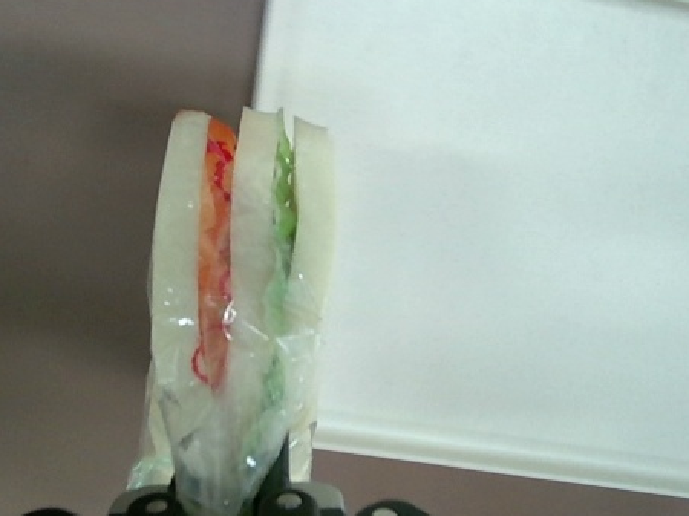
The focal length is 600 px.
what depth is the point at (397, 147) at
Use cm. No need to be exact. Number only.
29

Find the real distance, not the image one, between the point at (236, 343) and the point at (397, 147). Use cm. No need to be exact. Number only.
19

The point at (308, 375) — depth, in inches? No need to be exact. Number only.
5

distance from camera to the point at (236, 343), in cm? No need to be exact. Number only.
13

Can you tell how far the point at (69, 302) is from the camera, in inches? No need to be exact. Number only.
13

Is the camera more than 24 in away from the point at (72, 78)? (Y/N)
N

